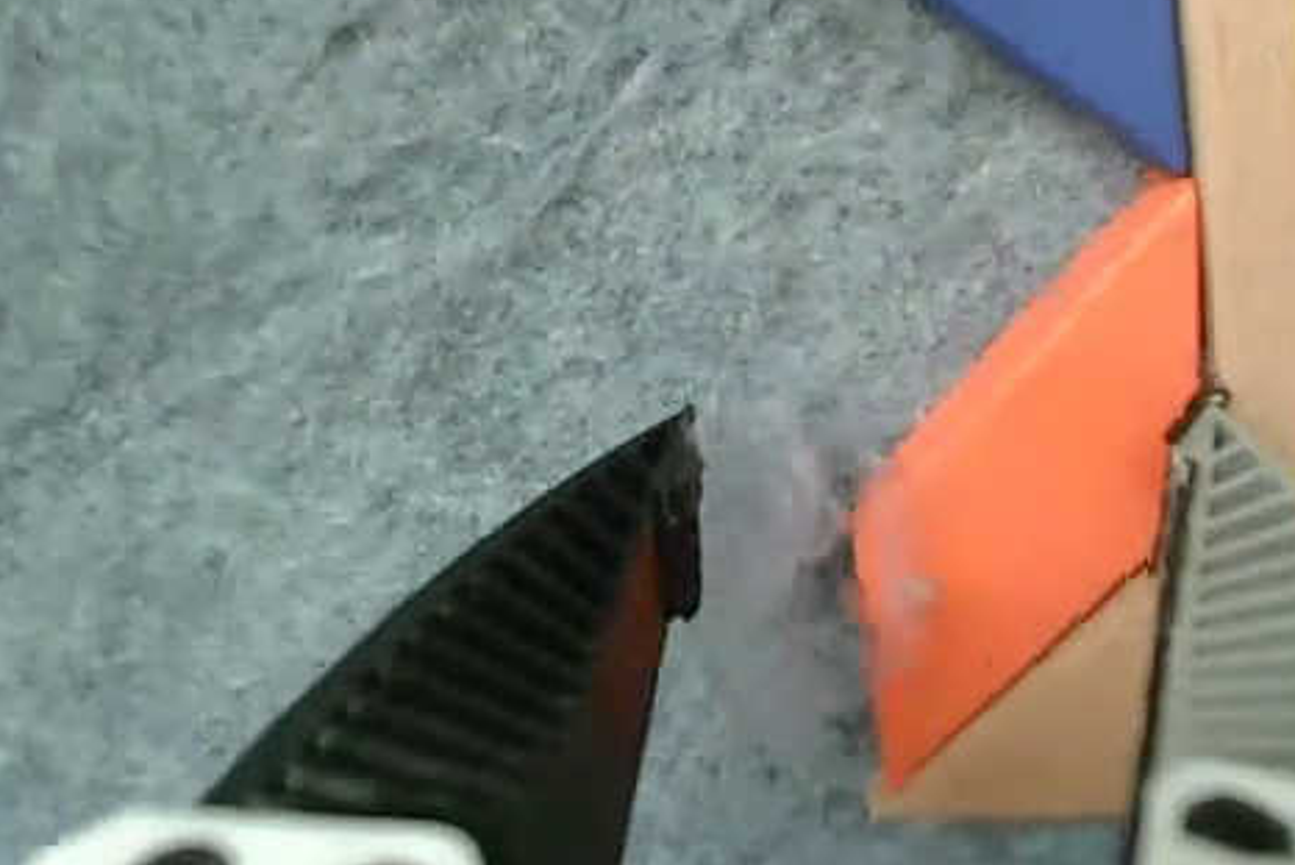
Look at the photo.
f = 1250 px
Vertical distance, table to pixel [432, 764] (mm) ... 57
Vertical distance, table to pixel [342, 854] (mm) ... 68
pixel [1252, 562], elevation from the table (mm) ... 35
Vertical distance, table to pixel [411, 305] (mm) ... 0
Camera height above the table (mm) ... 123
